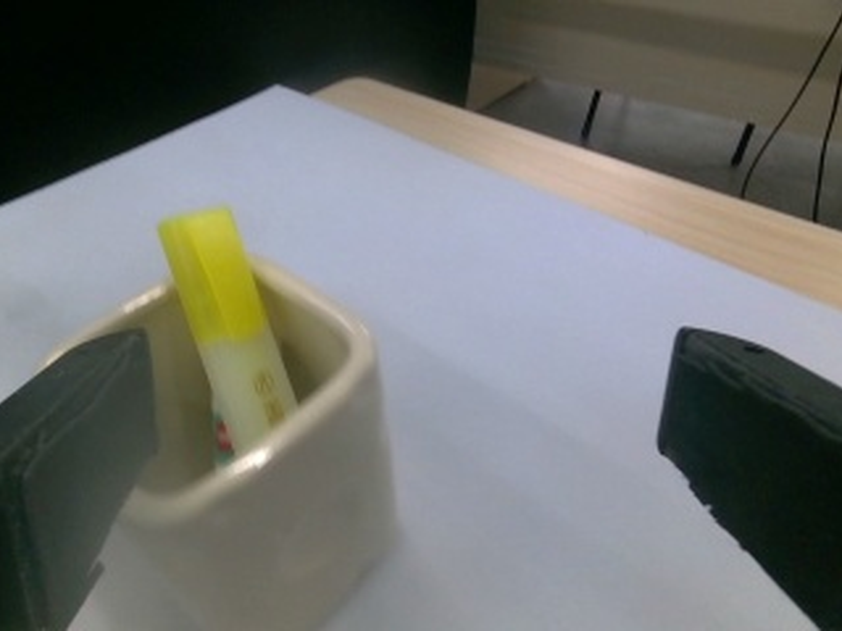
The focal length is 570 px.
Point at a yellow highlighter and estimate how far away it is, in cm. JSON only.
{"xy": [209, 261], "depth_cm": 17.1}
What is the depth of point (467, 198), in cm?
39.6
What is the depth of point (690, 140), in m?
1.674
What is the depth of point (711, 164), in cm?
156.7
